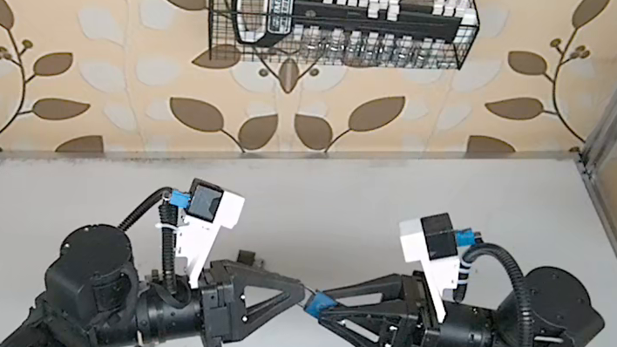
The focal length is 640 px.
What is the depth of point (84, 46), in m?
1.082
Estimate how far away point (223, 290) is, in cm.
54.1
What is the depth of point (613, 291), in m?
1.048
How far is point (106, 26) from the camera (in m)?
1.052
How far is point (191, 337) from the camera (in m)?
0.576
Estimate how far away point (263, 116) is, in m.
1.196
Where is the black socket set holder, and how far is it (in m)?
(268, 6), 0.858 m
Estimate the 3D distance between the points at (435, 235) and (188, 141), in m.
0.763
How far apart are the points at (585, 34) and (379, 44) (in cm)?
40.0
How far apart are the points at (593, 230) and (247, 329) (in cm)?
82.2
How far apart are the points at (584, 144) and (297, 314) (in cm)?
91.4
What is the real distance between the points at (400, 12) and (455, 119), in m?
0.425
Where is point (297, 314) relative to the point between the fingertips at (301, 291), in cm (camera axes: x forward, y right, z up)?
0.0, -0.4, -2.1
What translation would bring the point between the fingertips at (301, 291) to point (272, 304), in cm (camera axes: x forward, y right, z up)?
-0.1, -2.8, -1.2
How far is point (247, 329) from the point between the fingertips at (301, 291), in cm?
6.5
